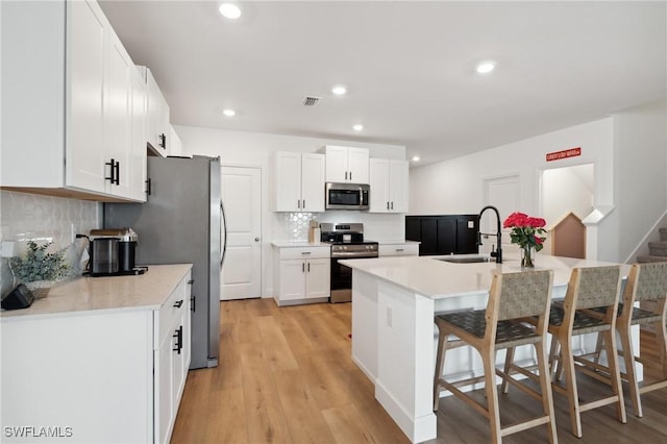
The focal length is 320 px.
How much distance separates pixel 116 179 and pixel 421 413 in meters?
2.05

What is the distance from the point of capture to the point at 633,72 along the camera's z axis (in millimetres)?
2830

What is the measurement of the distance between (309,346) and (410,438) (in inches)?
56.1

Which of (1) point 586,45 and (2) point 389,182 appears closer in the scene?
(1) point 586,45

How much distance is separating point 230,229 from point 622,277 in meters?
4.26

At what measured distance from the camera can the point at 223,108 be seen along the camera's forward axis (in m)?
3.77

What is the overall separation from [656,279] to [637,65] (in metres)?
1.89

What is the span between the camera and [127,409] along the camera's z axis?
1294mm

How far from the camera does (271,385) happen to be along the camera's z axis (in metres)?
2.32

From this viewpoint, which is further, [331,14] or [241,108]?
[241,108]

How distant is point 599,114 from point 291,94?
12.2 feet

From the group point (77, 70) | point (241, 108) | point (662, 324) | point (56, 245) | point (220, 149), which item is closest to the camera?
point (77, 70)

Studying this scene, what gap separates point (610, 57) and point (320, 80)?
238 centimetres

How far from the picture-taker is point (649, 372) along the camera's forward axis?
8.09 feet

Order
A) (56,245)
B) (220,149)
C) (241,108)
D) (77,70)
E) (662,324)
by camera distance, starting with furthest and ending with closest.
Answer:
1. (220,149)
2. (241,108)
3. (662,324)
4. (56,245)
5. (77,70)

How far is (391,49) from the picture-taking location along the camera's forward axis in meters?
2.44

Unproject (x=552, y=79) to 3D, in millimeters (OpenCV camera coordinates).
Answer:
(2025, -1313, 2959)

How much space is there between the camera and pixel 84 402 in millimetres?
1238

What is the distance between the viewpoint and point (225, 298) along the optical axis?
4.63 meters

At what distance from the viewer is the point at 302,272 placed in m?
4.45

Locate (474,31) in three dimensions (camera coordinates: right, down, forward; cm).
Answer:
(97, -131, 221)

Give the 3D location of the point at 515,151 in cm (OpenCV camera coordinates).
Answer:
(305, -118, 537)

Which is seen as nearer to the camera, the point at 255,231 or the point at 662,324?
the point at 662,324
